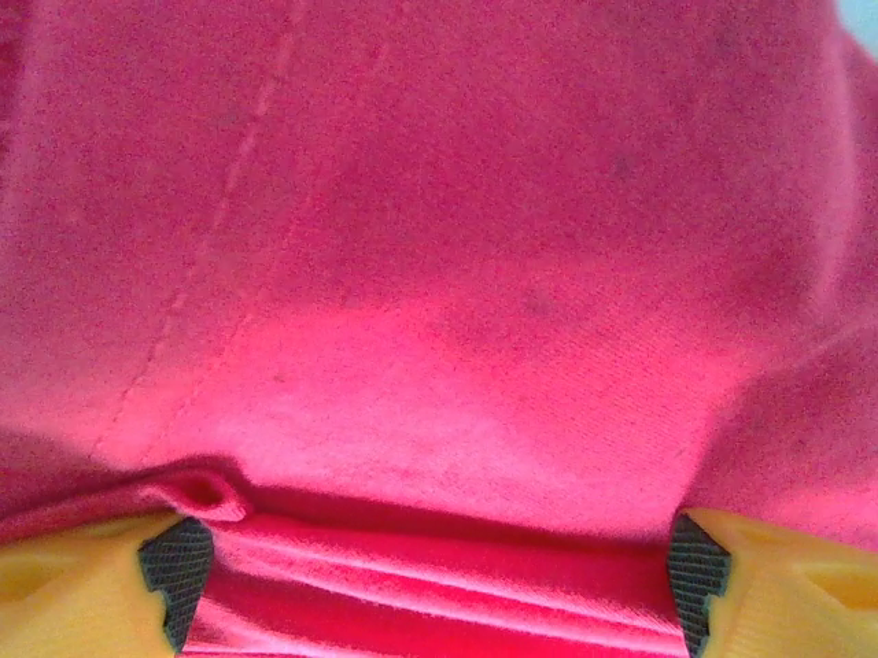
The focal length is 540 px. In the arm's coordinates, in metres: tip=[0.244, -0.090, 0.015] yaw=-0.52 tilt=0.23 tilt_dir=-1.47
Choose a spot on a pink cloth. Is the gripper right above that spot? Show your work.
Pink cloth: pixel (419, 294)
Going straight down, the gripper lands at: (434, 528)
Gap right in the image ≈ -0.002 m
Gap up in the image ≈ 0.045 m
Image right, in the arm's axes = (cos(yaw), sin(yaw)) = (cos(-0.52), sin(-0.52)) = (0.868, -0.497)
Image up, in the arm's axes = (-sin(yaw), cos(yaw)) = (0.497, 0.868)
Move = gap right × image right + gap up × image up = -0.002 × (0.868, -0.497) + 0.045 × (0.497, 0.868) = (0.021, 0.040) m
Goal = tip + move = (0.244, -0.090) + (0.021, 0.040) = (0.265, -0.050) m
Length of the move = √(0.021² + 0.040²) = 0.045 m
Lined up (within 0.02 m)? 0.045 ≥ 0.02, so no
